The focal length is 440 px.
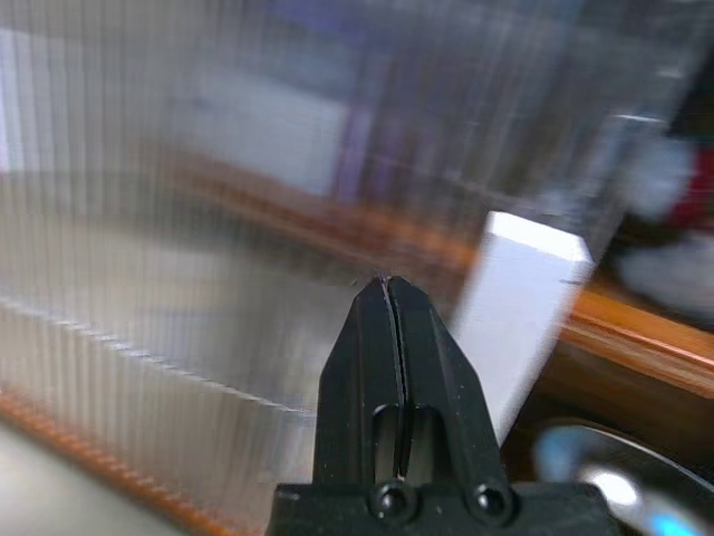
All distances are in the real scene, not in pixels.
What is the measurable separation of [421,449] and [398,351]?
1.7 cm

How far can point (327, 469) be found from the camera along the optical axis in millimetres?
64

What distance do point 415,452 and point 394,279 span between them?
51 millimetres

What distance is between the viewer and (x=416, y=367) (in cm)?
7.5

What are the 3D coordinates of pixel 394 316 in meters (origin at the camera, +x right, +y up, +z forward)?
(0.009, -0.010, 0.086)

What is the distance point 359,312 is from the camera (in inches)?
3.53

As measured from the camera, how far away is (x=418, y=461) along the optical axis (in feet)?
0.23

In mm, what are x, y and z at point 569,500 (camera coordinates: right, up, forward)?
(29, -31, 57)

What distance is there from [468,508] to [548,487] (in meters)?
0.01

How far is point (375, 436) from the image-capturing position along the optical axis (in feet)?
0.22

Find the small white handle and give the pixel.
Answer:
[524, 312]

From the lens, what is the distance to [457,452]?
6.4 centimetres

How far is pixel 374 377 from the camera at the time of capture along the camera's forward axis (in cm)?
7.3

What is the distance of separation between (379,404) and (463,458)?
0.01 metres

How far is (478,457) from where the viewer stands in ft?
0.21
